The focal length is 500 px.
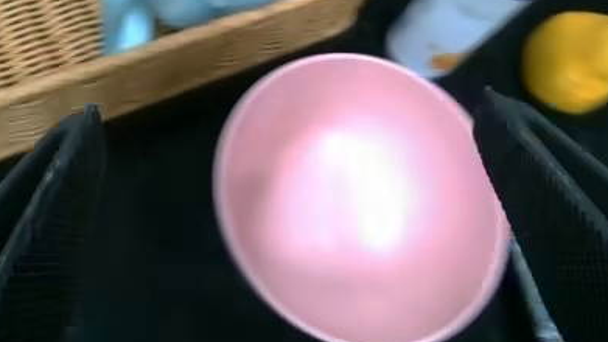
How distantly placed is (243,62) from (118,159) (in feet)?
0.325

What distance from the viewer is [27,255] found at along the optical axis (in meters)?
0.077

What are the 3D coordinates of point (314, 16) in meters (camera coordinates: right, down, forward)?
(0.006, -0.097, 0.310)

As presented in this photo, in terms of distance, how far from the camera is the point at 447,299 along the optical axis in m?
0.259

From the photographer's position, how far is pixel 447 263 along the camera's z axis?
0.279 meters

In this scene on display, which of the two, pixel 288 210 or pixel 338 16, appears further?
pixel 338 16

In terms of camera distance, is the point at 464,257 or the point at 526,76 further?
the point at 526,76

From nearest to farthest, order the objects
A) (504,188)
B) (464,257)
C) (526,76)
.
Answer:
1. (504,188)
2. (464,257)
3. (526,76)

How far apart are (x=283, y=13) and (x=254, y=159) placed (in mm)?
85

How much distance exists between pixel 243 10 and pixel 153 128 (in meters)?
0.089

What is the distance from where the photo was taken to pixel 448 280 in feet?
0.887

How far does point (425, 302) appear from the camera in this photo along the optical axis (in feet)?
0.869

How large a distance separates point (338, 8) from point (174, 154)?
0.139 meters

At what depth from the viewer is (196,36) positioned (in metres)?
0.252

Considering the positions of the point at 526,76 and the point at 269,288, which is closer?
the point at 269,288

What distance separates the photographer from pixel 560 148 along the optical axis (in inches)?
3.98

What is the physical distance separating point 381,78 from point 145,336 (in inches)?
7.37

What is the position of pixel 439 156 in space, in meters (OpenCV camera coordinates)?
(0.076, -0.009, 0.296)

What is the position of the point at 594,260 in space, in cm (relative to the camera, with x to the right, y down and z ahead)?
(4.6, 1.4, 8.6)

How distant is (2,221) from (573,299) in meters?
0.098

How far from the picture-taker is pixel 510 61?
40.1 cm

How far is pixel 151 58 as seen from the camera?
24.4cm

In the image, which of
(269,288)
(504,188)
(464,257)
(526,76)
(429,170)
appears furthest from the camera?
(526,76)
